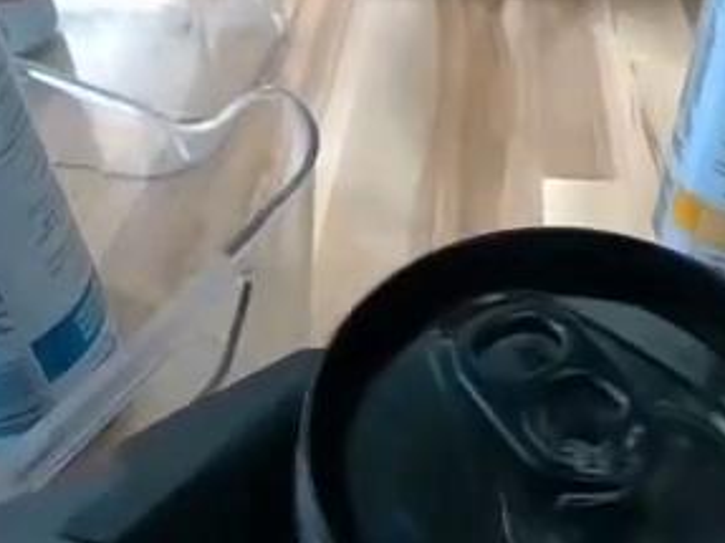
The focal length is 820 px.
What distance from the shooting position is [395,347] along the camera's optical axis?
9.0cm

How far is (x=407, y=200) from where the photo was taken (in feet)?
1.11

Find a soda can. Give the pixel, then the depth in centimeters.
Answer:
[569, 448], 7.8 centimeters

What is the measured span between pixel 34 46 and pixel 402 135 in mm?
186

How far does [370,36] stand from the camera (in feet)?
1.42

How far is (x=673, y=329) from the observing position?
8.9cm

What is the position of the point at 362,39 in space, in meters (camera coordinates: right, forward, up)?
(0.001, 0.431, 0.122)

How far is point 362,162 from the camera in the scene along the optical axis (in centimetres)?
35.8

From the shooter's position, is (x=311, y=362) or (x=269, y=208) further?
(x=269, y=208)

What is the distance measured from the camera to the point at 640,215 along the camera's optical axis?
0.32 metres

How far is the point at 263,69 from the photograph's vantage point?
1.359ft

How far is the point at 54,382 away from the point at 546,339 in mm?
189

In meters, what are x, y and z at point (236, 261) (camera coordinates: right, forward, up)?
(-0.045, 0.320, 0.004)

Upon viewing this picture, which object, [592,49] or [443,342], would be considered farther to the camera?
[592,49]

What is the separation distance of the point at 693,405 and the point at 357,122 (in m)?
0.31

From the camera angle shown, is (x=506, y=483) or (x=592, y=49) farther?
(x=592, y=49)

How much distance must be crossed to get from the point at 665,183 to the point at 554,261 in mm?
203

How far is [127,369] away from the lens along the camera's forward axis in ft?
0.92
